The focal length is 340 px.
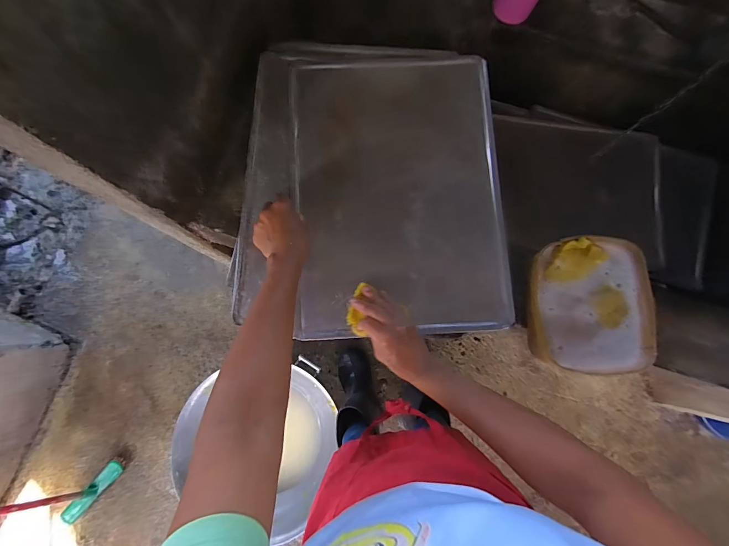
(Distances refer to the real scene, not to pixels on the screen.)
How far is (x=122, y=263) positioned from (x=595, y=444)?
1832 millimetres

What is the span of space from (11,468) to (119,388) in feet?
1.319

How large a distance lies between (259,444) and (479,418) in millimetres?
256

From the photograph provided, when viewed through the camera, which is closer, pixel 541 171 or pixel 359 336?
pixel 359 336

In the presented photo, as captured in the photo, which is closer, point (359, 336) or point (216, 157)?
point (359, 336)

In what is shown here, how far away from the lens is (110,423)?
117.2cm

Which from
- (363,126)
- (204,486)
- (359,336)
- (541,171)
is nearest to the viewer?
(204,486)

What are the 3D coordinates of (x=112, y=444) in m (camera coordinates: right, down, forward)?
(-0.863, 0.588, 1.170)

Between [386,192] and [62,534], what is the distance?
4.920 feet

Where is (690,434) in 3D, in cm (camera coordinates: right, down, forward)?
(112.9, 56.1, 118.4)

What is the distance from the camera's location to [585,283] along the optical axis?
0.528 metres

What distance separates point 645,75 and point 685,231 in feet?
1.100

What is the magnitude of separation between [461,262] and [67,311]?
146.3 centimetres

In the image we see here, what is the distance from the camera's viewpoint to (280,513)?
105.4 cm

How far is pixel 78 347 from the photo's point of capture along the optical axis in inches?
48.13

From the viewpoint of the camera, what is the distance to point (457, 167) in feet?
1.780

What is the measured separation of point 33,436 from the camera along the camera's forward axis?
44.83 inches

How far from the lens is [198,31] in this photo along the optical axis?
0.444 metres

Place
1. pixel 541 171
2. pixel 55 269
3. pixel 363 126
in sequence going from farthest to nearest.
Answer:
1. pixel 55 269
2. pixel 541 171
3. pixel 363 126

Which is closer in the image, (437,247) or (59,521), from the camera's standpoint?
(437,247)

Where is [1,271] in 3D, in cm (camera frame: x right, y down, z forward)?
(-137.8, -0.7, 129.8)

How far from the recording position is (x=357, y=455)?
592mm

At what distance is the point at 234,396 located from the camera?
11.47 inches
